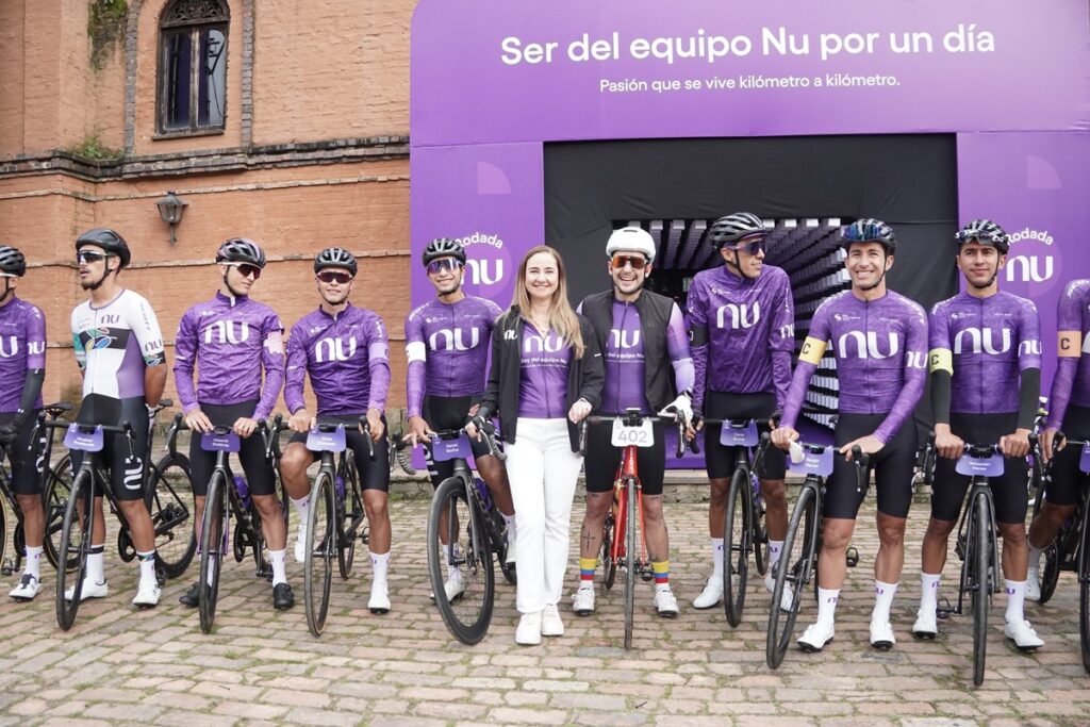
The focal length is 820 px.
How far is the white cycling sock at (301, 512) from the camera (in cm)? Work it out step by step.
Opposite edges: (300, 498), (300, 525)
Real size ≈ 13.0 cm
Size in the image = 525 - 498 = 27 px
Distance = focal length × real size / size in the image = 820 × 13.0 / 27 = 394.8 cm
